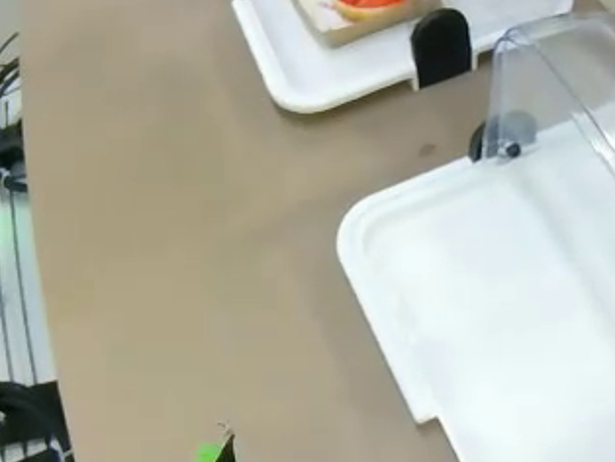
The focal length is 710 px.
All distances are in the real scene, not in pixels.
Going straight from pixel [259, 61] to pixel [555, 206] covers 0.30 m.
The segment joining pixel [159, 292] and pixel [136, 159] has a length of 0.15 m.
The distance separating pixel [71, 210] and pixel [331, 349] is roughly 0.29 m.
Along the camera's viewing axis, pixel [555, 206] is 0.54 m out.
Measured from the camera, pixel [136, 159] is 0.65 m away.
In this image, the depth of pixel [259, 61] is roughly 0.65 m.
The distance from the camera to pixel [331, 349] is 0.52 m.
